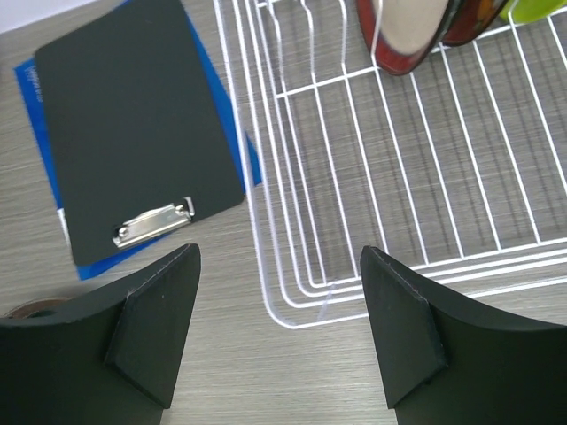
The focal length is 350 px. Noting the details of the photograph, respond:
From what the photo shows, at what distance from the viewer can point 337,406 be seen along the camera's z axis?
1.057 feet

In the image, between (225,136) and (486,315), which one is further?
(225,136)

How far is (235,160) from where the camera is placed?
0.377 meters

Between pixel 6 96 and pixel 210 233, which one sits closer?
pixel 210 233

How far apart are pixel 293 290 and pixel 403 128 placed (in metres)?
0.193

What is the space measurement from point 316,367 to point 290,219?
0.146m

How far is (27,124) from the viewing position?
46.1cm

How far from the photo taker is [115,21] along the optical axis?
0.440m

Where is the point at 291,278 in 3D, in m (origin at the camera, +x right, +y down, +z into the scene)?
(0.006, 0.067, 0.349)

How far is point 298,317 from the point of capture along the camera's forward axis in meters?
0.342

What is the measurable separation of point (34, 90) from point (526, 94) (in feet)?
1.876

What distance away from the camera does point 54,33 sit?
1.546ft

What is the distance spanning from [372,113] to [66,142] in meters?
0.368

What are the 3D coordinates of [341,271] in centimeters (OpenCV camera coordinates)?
(5.5, 5.8, 33.7)

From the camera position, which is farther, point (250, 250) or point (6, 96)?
point (6, 96)

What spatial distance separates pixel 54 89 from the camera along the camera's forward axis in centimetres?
44.5

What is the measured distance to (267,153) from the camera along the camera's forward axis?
1.221ft
